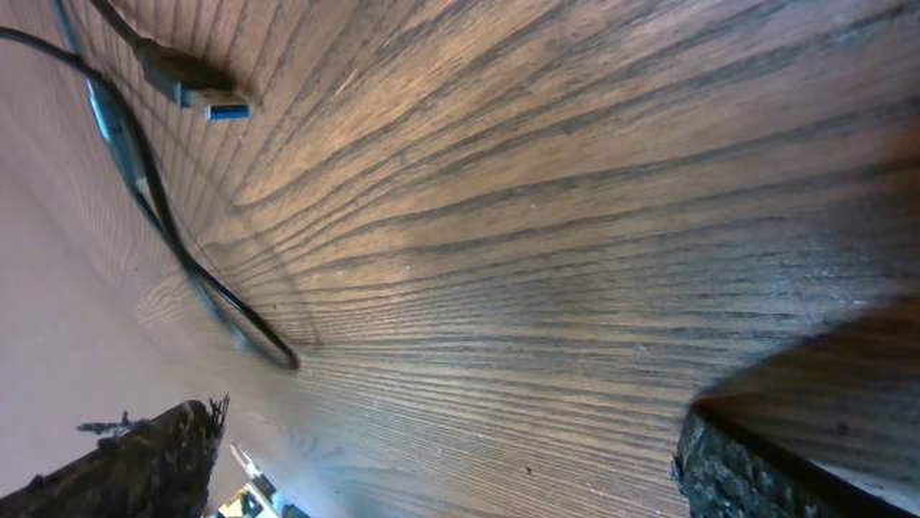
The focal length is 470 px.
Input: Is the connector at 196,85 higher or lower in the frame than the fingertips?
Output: higher
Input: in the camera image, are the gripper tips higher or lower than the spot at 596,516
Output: higher
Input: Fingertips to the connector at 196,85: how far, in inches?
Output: 4.9 in
